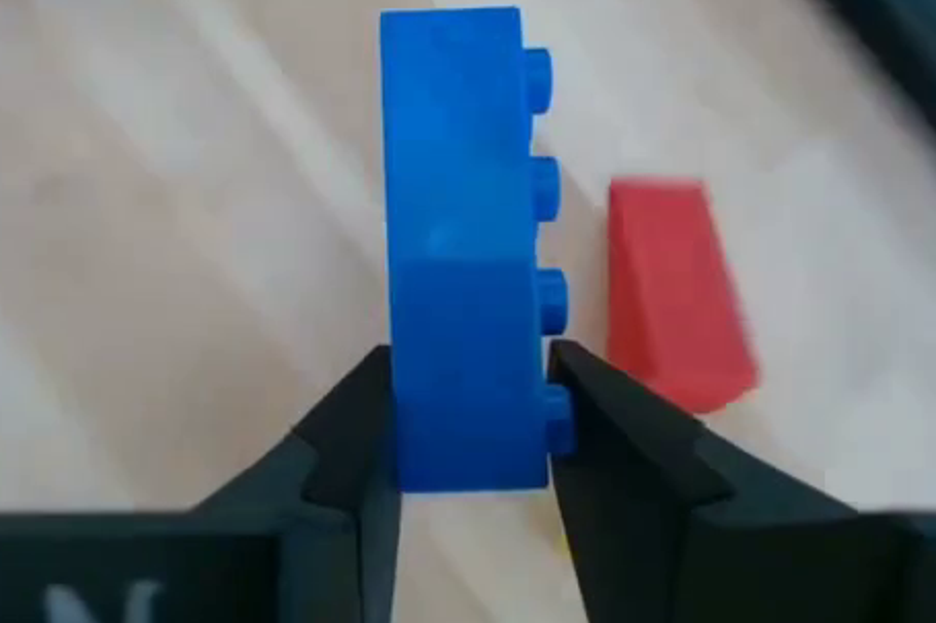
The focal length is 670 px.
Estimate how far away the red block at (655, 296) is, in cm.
16.5
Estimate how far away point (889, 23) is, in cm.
19.5
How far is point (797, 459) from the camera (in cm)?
18.1
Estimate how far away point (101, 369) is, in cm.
15.7
